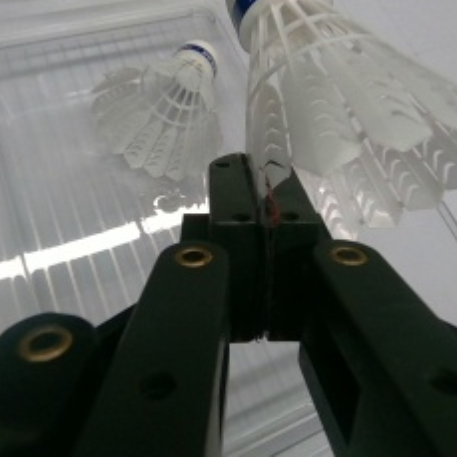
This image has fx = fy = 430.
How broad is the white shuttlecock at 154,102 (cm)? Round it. ~6 centimetres.
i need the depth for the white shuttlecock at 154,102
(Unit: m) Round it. ~0.23 metres.
